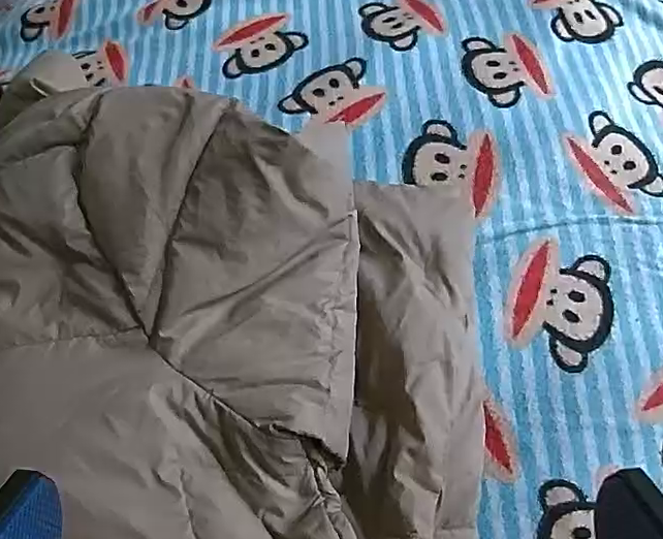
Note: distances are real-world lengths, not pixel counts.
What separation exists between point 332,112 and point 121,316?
0.853 feet

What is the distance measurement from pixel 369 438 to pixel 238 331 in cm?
7.9

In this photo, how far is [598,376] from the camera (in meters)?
0.366

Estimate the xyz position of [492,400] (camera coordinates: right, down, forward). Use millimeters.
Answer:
(96, 78, 369)

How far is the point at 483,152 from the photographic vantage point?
1.481 ft

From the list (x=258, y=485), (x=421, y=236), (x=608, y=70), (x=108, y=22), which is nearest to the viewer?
(x=258, y=485)

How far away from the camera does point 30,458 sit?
261 millimetres

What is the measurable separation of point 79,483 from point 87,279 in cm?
10.6

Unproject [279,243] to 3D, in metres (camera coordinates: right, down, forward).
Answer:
(-0.025, -0.012, 0.303)

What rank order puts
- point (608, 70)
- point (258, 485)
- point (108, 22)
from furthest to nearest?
1. point (108, 22)
2. point (608, 70)
3. point (258, 485)

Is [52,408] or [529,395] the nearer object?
[52,408]

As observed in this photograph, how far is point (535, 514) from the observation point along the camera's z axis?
0.329 meters

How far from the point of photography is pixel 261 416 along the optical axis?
0.889 feet

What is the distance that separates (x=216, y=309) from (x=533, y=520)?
210 millimetres

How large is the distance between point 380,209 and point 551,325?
0.138m

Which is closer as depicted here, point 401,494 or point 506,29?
point 401,494

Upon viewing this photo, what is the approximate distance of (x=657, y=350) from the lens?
1.209 feet

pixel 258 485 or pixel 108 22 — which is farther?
pixel 108 22

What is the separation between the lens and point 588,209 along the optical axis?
42.4 centimetres

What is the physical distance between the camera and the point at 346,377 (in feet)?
0.966

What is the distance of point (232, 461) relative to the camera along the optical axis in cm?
27.4

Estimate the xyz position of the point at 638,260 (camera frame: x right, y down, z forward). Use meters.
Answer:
(0.209, -0.008, 0.400)

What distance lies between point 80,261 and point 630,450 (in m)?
0.331
